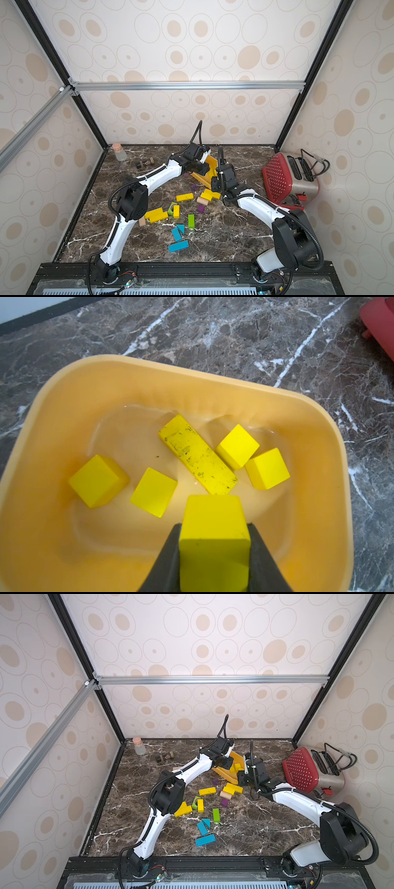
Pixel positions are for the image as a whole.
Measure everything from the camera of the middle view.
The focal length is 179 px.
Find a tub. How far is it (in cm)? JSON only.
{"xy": [30, 453], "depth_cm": 12.1}
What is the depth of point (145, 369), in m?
0.147
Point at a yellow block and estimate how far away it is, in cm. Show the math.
Position in the image: (213, 547)
Opposite edges: (178, 543), (251, 543)
Apparent size = 251 - 178 = 73 px
Actual size ≈ 3.0 cm
Distance = focal length * actual size / apparent size = 179 * 3.0 / 73 = 7.4 cm
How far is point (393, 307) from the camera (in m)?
0.241
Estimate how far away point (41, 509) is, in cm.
13.1
